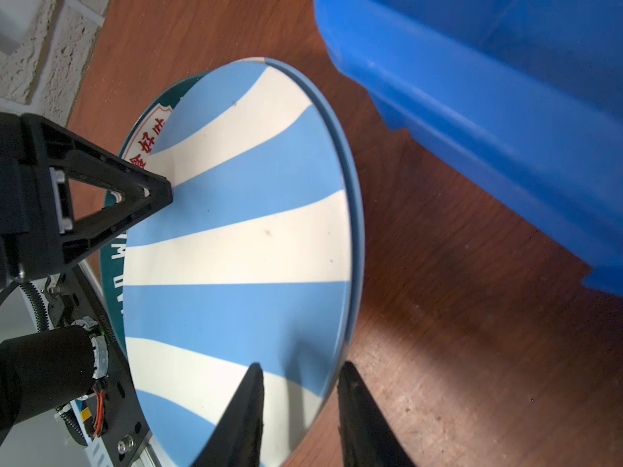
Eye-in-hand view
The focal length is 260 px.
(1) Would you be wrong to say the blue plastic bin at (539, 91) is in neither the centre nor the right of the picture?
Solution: Yes
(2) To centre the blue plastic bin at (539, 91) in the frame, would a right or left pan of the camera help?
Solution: Right
